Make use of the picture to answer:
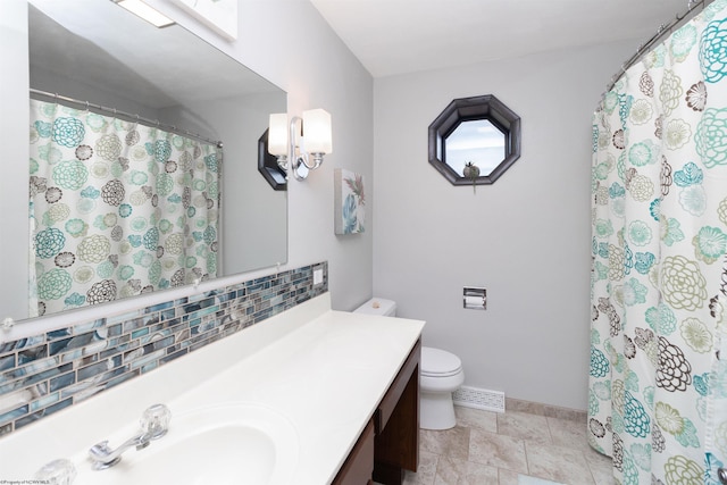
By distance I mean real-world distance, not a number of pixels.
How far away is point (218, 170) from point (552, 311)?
2177mm

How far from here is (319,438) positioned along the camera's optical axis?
75 cm

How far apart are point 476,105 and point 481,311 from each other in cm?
147

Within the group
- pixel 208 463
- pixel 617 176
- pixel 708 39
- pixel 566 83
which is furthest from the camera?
pixel 566 83

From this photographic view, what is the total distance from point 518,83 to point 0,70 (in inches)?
97.4

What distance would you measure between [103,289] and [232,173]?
56 cm

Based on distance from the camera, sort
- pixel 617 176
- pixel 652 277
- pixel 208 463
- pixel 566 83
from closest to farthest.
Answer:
pixel 208 463, pixel 652 277, pixel 617 176, pixel 566 83

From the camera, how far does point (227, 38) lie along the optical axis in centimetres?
113

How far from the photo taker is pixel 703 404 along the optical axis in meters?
1.05

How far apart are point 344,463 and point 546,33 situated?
7.90ft

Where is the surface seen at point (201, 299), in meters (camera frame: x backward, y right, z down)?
(-1.05, -0.52, 0.18)

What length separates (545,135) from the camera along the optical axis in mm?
2168

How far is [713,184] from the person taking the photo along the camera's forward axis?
3.33ft

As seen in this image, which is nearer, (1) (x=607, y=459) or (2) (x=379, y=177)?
(1) (x=607, y=459)

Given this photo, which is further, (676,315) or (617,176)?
(617,176)

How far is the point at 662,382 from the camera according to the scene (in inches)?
46.7

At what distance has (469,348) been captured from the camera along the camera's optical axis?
237cm

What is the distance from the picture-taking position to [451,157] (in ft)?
8.09

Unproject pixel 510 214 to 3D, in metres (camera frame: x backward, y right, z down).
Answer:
(-2.26, 1.02, -0.20)

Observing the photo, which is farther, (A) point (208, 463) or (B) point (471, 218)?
(B) point (471, 218)

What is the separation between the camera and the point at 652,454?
1242 mm

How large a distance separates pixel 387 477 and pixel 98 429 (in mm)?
1383

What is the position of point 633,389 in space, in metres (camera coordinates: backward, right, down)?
(-1.43, 1.18, 0.64)
